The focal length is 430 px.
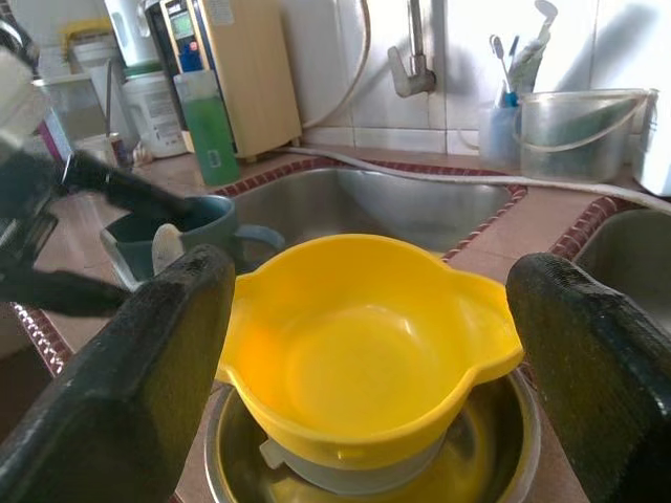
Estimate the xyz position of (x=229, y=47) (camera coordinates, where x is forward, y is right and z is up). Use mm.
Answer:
(686, -179, 327)

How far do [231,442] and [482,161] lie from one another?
1.617ft

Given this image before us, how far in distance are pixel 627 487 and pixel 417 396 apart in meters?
0.124

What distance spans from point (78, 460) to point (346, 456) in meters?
0.107

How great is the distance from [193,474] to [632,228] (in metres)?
0.451

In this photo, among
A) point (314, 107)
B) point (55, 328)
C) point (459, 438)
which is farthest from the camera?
point (314, 107)

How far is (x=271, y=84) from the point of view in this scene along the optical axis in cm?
76.3

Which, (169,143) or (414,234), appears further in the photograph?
(169,143)

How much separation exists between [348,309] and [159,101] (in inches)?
34.46

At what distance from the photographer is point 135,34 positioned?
2.840ft

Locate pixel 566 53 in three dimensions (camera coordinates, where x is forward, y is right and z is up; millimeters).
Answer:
(501, 275, 232)

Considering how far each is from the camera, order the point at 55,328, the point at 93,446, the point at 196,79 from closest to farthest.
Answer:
the point at 93,446
the point at 55,328
the point at 196,79

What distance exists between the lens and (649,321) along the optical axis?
0.068 m

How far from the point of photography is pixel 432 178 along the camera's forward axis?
1.913ft

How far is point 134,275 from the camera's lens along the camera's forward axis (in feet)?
0.762

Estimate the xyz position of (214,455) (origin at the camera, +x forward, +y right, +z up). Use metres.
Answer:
(0.180, -0.053, -0.090)

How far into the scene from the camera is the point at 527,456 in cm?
16.0

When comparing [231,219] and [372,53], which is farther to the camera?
[372,53]

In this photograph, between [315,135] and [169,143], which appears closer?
[315,135]

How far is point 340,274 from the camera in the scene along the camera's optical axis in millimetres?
220

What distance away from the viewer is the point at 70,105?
2.906 ft

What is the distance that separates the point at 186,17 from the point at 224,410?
69.7 centimetres

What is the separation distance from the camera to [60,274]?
0.218m
